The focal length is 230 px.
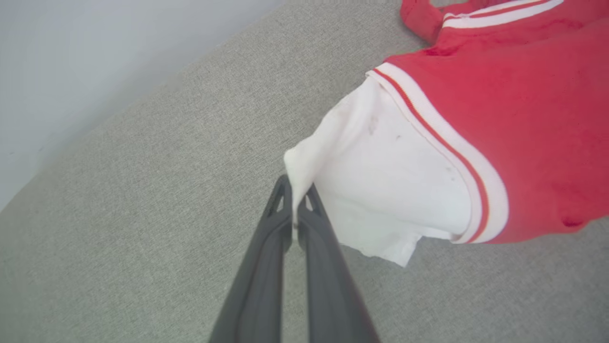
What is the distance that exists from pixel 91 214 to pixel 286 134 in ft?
0.666

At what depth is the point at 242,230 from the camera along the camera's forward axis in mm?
185

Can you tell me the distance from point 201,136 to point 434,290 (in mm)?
228

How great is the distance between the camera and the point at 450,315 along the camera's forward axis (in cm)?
15.3

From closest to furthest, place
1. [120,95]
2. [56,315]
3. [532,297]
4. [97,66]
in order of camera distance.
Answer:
[532,297], [56,315], [97,66], [120,95]

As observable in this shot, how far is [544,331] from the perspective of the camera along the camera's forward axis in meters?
0.145

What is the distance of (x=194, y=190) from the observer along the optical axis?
0.663ft

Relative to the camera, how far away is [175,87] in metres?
0.246

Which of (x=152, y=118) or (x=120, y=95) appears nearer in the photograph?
(x=152, y=118)

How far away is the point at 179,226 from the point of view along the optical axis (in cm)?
19.5

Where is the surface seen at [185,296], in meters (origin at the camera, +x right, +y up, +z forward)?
(-0.091, -0.105, 0.178)

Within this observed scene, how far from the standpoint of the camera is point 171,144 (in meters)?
0.222

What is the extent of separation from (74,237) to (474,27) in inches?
15.65

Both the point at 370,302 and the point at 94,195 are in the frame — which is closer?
the point at 370,302

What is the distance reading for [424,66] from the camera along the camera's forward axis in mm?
153

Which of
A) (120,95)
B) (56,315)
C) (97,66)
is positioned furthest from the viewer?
(120,95)

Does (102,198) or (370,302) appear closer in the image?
(370,302)

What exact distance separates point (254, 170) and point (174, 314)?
0.424 ft

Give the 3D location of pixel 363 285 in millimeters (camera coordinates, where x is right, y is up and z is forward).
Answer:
(43, -87, 163)

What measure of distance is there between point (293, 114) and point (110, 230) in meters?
0.198

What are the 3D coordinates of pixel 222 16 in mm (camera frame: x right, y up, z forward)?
(-125, 230, 359)

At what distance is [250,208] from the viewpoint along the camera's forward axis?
0.189m

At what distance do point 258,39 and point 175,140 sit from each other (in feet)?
0.445
